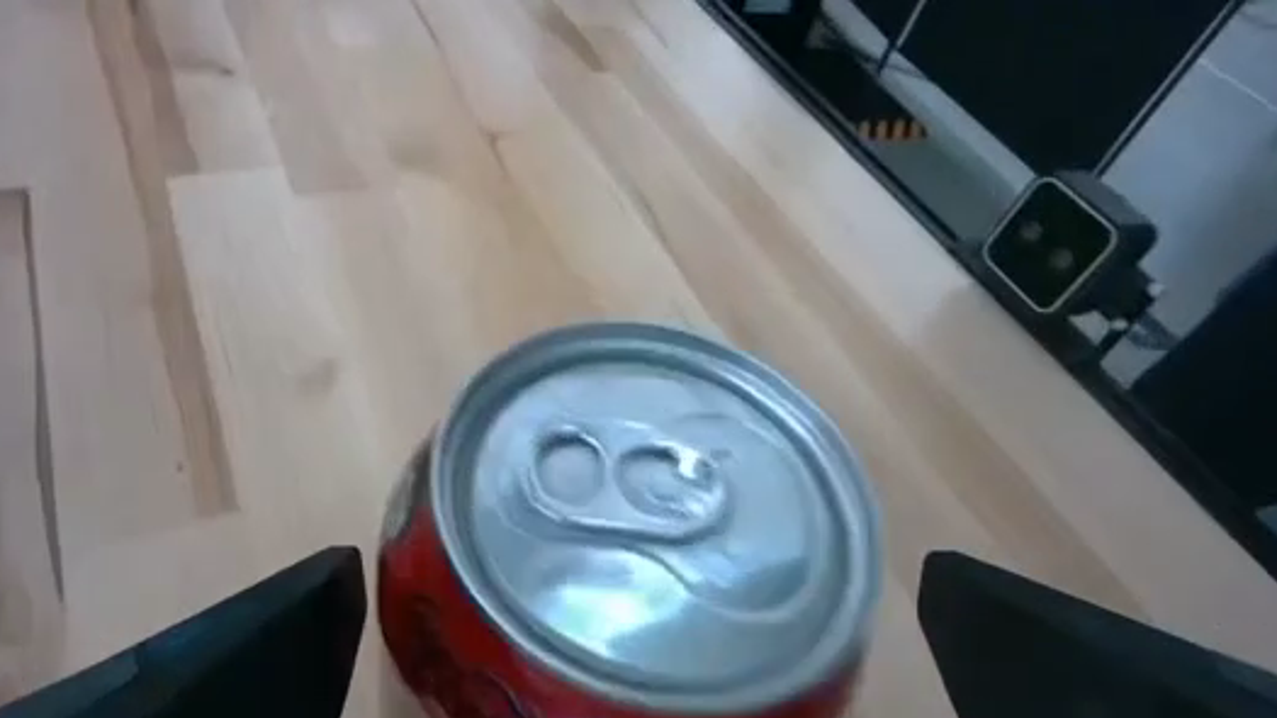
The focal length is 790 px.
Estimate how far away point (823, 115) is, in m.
0.423
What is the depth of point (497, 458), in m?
0.090
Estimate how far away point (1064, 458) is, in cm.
29.0
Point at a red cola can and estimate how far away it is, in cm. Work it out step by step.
Location: (628, 558)
Edge pixels: (378, 599), (874, 599)
Apparent span = 874 − 378 = 496 px
Physical span ≈ 5.7 cm
Distance = focal length × physical span ÷ apparent span = 790 × 5.7 ÷ 496 = 9.1 cm
